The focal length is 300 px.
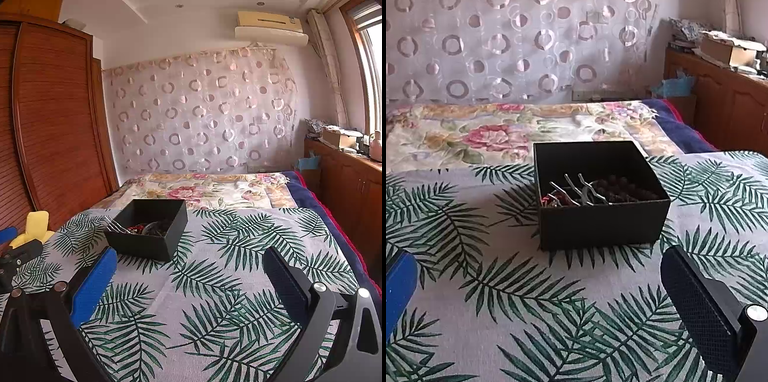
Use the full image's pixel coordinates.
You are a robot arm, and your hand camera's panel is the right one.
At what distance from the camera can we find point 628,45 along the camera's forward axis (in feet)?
6.653

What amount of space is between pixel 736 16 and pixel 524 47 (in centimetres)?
156.6

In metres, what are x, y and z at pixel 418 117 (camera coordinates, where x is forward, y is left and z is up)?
(1.202, 0.706, 0.325)

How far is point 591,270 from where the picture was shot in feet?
0.923

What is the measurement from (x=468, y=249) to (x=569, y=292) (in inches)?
4.42

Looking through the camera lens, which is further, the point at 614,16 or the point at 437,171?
the point at 614,16

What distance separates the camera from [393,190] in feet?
1.176

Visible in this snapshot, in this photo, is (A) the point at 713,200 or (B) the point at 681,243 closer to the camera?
(B) the point at 681,243

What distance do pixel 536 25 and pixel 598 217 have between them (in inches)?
76.67

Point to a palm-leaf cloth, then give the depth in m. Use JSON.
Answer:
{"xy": [521, 323], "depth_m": 0.229}

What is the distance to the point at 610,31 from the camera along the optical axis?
1.949 meters

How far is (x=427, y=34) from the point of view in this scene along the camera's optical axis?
1657 mm

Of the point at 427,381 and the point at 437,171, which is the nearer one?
the point at 427,381

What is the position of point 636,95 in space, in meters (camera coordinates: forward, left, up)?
(2.230, -0.469, 0.725)

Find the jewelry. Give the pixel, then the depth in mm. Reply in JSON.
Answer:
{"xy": [591, 191], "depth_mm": 350}

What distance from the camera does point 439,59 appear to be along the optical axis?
177.7 centimetres

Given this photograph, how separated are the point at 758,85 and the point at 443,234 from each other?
1649 mm

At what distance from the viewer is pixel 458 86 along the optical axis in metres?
1.923

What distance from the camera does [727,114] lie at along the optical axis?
1.637 meters
